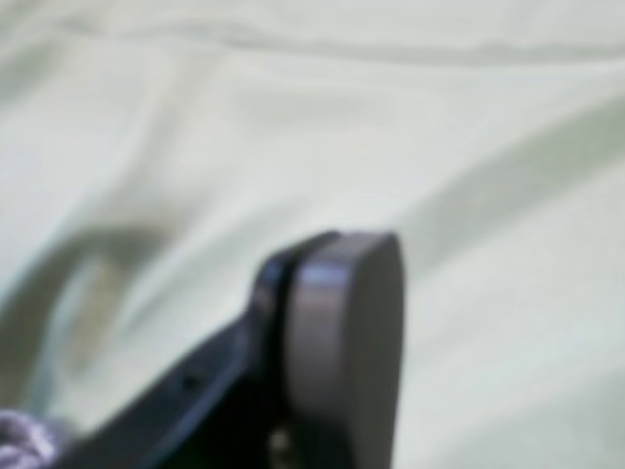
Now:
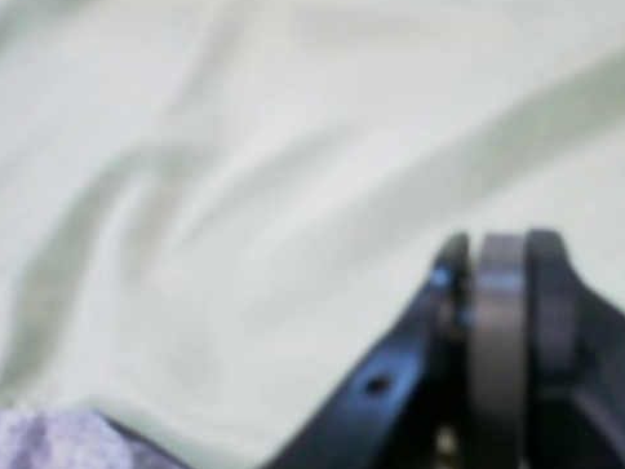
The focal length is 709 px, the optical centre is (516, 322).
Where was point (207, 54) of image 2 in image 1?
[151, 139]
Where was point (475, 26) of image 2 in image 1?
[412, 106]
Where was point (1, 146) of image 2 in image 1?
out of view
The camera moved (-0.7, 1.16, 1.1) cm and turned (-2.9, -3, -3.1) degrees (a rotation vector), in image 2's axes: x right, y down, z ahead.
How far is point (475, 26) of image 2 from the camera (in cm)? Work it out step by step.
In image 1: (412, 106)
Lens distortion: small
Corrected for the turn = (412, 106) rotated by (2.9, 3, 3.1) degrees = (461, 63)
Shift in y = 63 - 26 = 37 px
Pixels from centre = 63 - 322 = -259 px
Depth = (focal length · move down - pixels from centre · move ahead) / shift = (709 · 1.16 - (-259) · 1.1) / 37 = (822.44 - (-284.9)) / 37 = 1107.34 / 37 = 29.9 cm
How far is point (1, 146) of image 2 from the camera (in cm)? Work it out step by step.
In image 1: out of view, so can't triangulate
Depth by eye ≈ 35.2 cm
